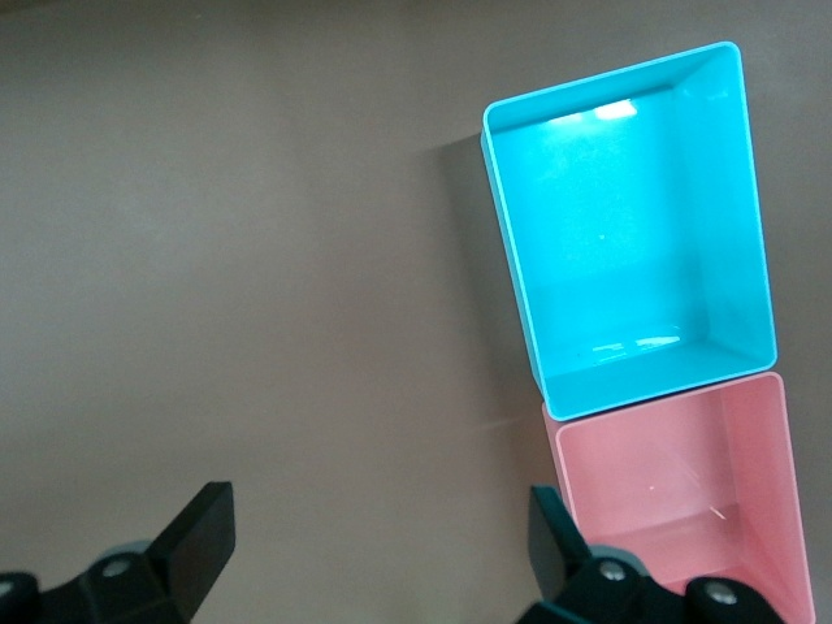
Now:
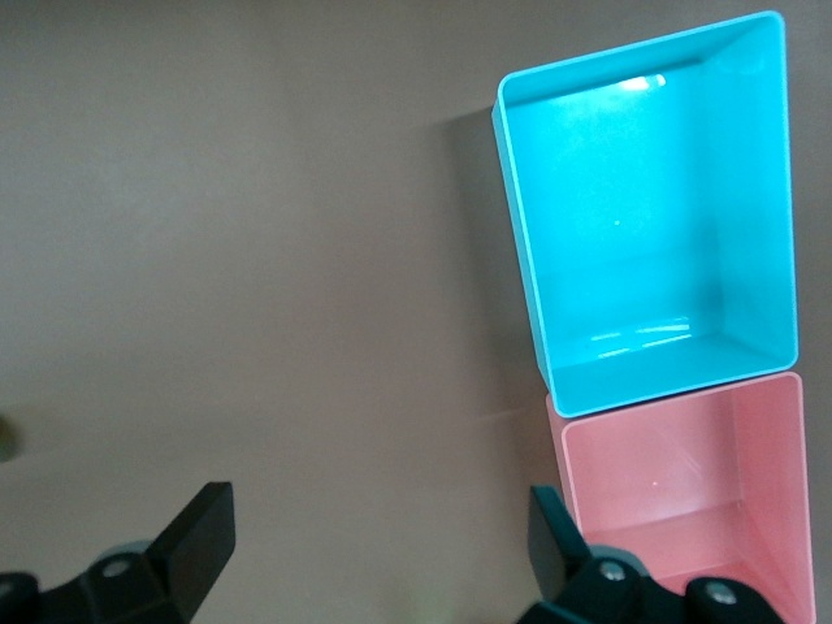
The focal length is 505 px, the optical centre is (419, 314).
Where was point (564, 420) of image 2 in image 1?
[558, 423]
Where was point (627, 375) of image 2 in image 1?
[617, 380]
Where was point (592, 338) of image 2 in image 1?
[583, 347]
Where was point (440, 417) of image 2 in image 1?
[441, 427]
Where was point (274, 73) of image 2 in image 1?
[280, 109]
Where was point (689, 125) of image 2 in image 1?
[665, 145]
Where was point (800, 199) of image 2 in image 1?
[773, 211]
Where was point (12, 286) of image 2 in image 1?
[37, 310]
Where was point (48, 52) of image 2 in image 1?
[75, 97]
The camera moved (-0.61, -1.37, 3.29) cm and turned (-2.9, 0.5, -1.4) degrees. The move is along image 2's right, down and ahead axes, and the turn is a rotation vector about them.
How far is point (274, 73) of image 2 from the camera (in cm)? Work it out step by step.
Same point in image 1: (280, 109)
Lens distortion: small
With the camera's turn undone = (280, 109) rotated by (2.9, -0.5, 1.4) degrees = (278, 75)
Disparity in x = 278 − 274 = 4 px, too small to triangulate
Depth by eye ≈ 50.3 cm
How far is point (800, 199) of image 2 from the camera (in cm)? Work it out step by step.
Same point in image 1: (773, 211)
Lens distortion: small
With the camera's turn undone = (773, 211) rotated by (2.9, -0.5, 1.4) degrees = (773, 194)
Disparity in x = 773 − 800 = -27 px
Pixels from centre = 773 − 419 = 354 px
Depth = (focal length × move right − pixels from centre × move ahead) ÷ disparity = (505 × (-0.61) − 354 × 3.29) ÷ (-27) = (-308.05 − 1164.66) ÷ (-27) = -1472.71 ÷ (-27) = 54.5 cm
